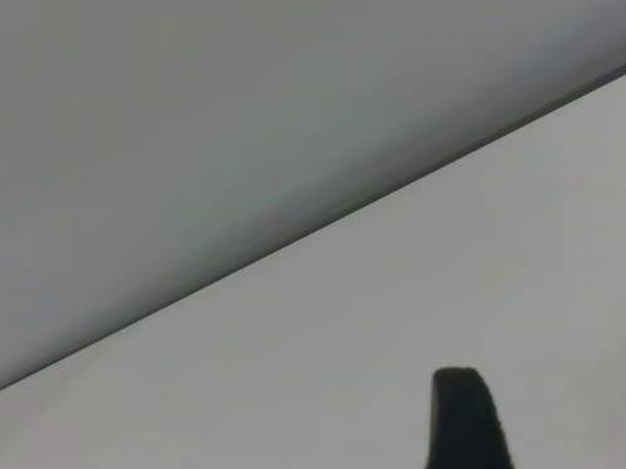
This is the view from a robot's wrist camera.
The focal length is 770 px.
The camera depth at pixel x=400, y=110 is 576 millimetres.
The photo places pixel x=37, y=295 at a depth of 604 millimetres.
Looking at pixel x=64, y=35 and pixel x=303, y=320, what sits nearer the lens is pixel x=64, y=35.
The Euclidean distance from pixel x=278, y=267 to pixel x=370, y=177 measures 114 millimetres.
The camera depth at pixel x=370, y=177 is 626 millimetres.
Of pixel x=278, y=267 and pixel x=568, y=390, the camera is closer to pixel x=568, y=390.
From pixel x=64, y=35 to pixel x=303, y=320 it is 238 millimetres.
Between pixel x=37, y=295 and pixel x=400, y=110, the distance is 312 millimetres.
